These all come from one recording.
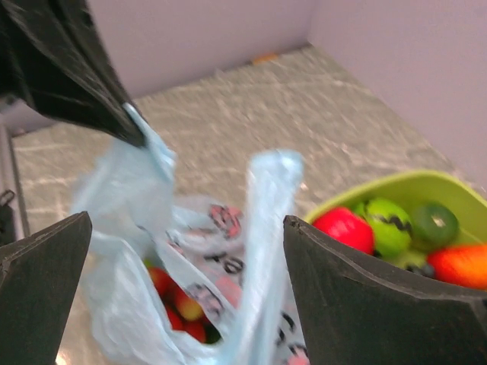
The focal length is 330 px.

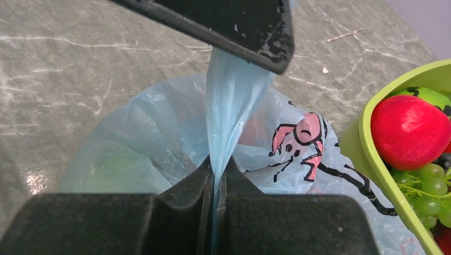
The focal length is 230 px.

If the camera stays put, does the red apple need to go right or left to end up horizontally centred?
left

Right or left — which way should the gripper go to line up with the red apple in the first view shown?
right

